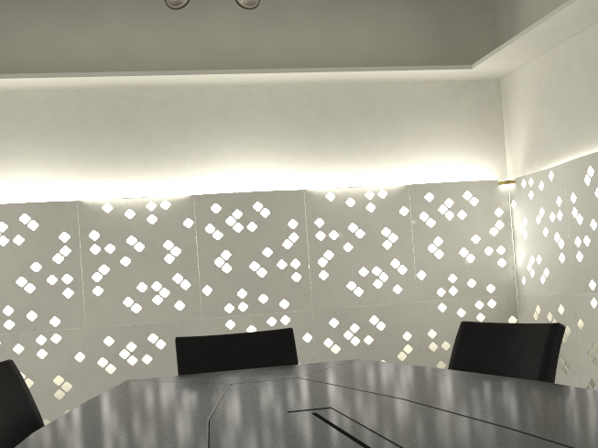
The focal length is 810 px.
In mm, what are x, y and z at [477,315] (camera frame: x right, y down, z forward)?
(1034, 531, 4702)

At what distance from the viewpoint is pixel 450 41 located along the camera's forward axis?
15.8 feet

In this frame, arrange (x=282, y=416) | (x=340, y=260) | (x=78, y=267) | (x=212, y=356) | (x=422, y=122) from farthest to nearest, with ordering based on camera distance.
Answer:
(x=422, y=122) → (x=340, y=260) → (x=78, y=267) → (x=212, y=356) → (x=282, y=416)

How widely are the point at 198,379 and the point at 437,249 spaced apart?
98.2 inches

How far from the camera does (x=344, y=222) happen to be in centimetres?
445

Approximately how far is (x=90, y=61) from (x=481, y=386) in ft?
10.6

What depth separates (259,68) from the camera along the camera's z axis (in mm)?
4559

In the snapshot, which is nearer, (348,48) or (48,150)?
(48,150)

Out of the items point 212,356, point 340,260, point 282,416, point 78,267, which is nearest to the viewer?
point 282,416

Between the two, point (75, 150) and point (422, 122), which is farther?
point (422, 122)

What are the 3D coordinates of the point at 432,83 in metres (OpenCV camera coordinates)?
(0.77, -0.81, 4.76)

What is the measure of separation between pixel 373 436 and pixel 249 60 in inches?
138

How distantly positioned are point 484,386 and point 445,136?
3122 millimetres

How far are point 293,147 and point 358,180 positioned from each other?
412mm

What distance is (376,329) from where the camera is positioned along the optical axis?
441cm

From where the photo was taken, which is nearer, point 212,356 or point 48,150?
point 212,356

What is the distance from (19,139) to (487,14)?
2761 mm

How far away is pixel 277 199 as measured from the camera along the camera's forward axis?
436cm

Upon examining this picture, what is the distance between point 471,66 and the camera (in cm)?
456

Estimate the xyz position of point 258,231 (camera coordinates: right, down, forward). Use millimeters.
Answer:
(-215, 40, 4326)

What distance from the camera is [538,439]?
1198mm

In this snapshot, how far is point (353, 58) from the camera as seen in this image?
15.3ft

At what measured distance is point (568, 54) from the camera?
4.12 meters
